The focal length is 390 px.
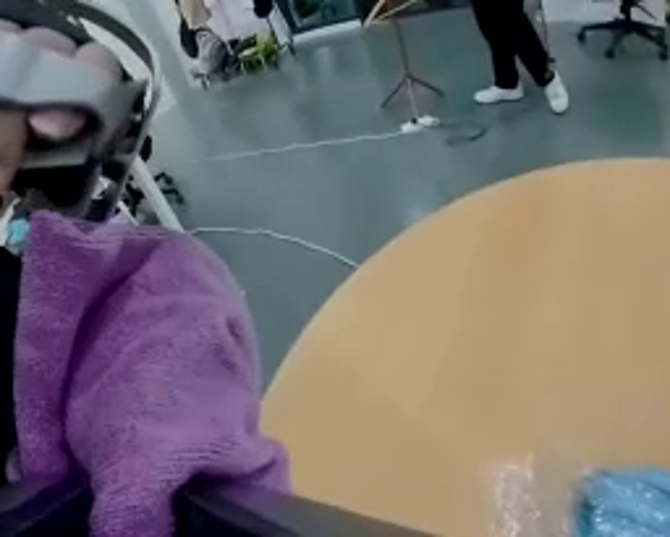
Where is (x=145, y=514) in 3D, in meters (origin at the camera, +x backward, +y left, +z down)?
(-0.072, 0.037, 0.055)

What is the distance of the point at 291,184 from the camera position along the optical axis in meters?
2.277

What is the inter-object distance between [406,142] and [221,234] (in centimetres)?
114.4

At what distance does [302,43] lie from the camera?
169.28 inches

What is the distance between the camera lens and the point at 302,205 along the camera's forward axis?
83.14 inches

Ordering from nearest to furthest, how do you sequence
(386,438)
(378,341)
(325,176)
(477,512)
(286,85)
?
(477,512)
(386,438)
(378,341)
(325,176)
(286,85)

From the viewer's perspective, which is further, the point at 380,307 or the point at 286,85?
the point at 286,85

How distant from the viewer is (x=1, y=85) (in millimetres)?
62

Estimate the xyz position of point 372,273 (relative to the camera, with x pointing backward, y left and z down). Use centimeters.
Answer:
(-59.1, -5.3, 0.7)

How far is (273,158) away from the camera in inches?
99.75

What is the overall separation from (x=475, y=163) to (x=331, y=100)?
4.402 ft

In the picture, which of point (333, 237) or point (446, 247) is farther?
point (333, 237)

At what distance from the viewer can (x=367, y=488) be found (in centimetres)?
38.3

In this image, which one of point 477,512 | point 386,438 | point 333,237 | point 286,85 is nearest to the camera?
point 477,512

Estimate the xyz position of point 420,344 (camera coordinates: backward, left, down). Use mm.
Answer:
(-496, -101, 86)

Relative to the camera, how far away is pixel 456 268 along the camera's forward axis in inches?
22.38

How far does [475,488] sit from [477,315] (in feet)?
0.659

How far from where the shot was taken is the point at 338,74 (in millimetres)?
3318

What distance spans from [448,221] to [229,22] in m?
4.218

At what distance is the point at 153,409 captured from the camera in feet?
0.274

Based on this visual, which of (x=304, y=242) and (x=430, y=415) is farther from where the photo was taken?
(x=304, y=242)

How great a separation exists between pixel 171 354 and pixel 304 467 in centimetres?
36.6

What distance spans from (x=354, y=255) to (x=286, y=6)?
377.5 centimetres
